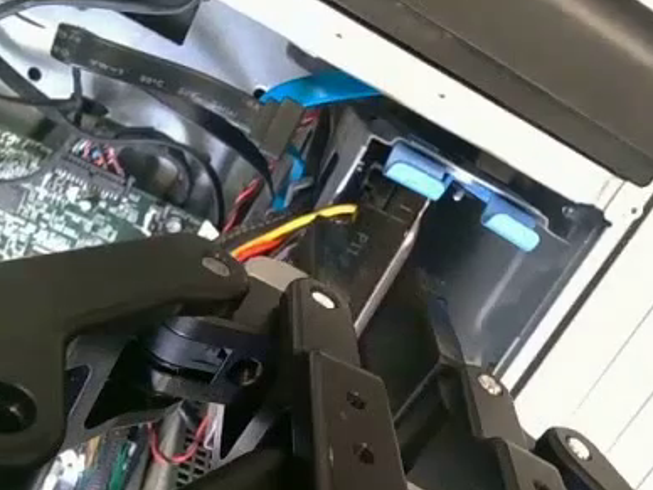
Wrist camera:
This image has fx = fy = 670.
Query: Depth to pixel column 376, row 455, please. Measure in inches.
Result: That's 3.3 in.
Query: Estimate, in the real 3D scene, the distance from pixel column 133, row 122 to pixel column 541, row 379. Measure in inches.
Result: They're about 10.5 in apart.
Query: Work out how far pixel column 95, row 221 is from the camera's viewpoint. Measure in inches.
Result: Somewhere near 12.6 in.
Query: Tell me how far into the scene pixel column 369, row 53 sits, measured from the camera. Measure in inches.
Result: 6.2 in or so.
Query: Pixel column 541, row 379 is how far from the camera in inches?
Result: About 15.3 in from the camera.
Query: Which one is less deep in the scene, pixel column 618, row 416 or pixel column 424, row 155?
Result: Pixel column 424, row 155, I think.
